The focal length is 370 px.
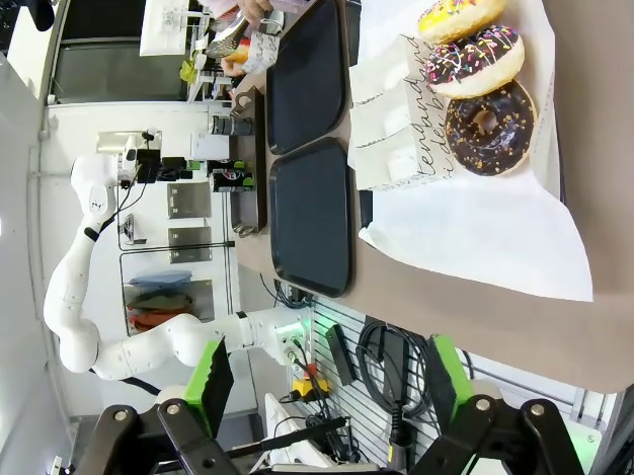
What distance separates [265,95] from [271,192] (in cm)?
22.8

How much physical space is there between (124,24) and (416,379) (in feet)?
14.49

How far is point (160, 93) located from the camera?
3501 millimetres

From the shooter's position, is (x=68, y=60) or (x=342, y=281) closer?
(x=342, y=281)

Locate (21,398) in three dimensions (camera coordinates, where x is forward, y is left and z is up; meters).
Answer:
(2.294, 2.632, -1.417)

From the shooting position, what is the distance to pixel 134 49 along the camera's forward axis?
3.34 m

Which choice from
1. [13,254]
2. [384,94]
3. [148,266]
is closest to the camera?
[384,94]

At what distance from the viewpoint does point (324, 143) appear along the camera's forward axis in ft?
1.92

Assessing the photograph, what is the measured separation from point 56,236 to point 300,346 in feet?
11.16

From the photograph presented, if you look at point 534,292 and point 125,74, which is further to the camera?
point 125,74

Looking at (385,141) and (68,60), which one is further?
(68,60)

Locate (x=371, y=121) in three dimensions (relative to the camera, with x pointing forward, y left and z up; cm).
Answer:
(40.2, -6.1, 13.2)

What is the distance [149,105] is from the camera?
338.3 centimetres

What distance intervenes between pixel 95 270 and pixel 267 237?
3260 mm

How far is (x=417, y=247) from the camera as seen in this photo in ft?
1.30

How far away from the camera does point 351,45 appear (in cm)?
51.0

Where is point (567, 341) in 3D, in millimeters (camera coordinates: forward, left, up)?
(256, -215, -87)

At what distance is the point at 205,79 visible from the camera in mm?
2720

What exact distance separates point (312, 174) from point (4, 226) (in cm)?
321.8

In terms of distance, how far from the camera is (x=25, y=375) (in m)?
2.47

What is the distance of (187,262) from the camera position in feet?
11.87

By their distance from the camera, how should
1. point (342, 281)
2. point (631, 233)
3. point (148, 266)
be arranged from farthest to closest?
1. point (148, 266)
2. point (342, 281)
3. point (631, 233)

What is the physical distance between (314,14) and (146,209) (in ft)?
10.96
